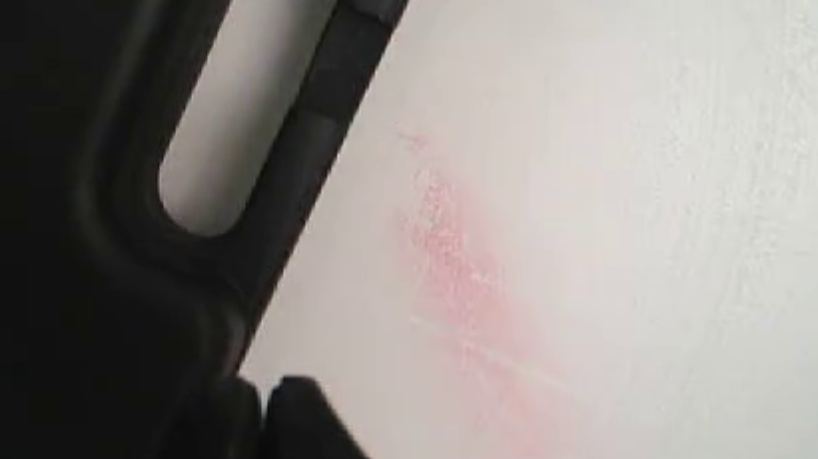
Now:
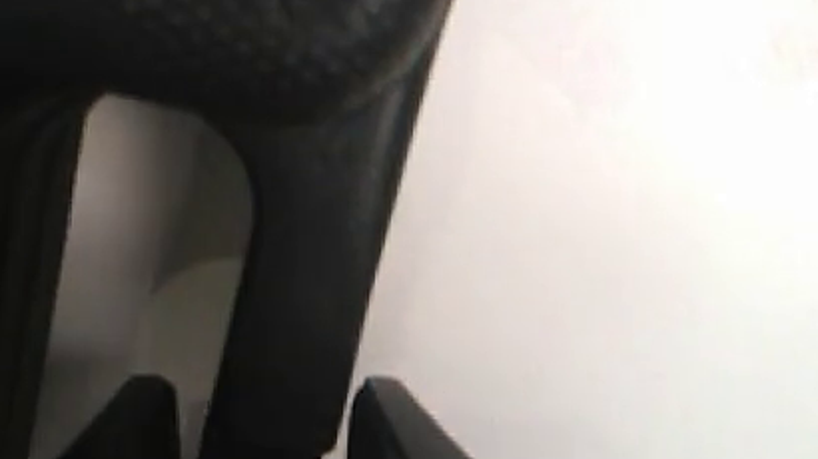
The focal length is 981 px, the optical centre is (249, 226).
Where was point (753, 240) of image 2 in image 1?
[626, 26]
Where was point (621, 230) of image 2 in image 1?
[557, 9]
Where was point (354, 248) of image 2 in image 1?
out of view
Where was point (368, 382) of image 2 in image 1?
on the gripper
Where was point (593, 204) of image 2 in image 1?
out of view
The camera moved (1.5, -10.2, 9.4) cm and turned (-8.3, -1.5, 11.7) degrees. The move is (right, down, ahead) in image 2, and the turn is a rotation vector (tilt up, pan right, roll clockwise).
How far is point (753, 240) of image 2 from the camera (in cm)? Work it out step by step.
In image 1: (626, 26)
Lens distortion: small
Without the rotation = (626, 26) rotated by (8.3, 1.5, -11.7) degrees = (608, -210)
Parallax in y = -210 - 240 = -450 px
Pixels from centre = -210 - 226 = -436 px
Depth = (focal length × move down - pixels from centre × move ahead) / parallax = (981 × (-10.2) - (-436) × 9.4) / (-450) = (-10006.2 - (-4098.4)) / (-450) = -5907.8 / (-450) = 13.1 cm
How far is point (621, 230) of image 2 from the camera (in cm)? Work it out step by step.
In image 1: (557, 9)
Lens distortion: small
Without the rotation = (557, 9) rotated by (8.3, 1.5, -11.7) degrees = (533, -213)
Parallax in y = -213 - 230 = -443 px
Pixels from centre = -213 - 226 = -439 px
Depth = (focal length × move down - pixels from centre × move ahead) / parallax = (981 × (-10.2) - (-439) × 9.4) / (-443) = (-10006.2 - (-4126.6)) / (-443) = -5879.6 / (-443) = 13.3 cm
